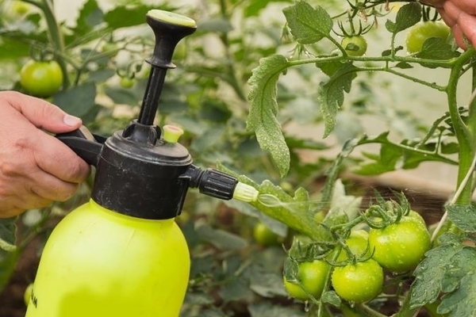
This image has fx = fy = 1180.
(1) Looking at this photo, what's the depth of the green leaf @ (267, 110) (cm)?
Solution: 104.6 cm.
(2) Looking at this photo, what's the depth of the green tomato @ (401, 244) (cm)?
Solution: 100.0 cm.
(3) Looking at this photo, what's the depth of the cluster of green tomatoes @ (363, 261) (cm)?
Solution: 100.8 cm.
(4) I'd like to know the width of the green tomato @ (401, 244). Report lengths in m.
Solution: 0.052 m.
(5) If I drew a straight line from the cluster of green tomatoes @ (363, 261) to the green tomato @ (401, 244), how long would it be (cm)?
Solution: 3.5 cm.
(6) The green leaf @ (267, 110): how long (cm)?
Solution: 10.5 cm.
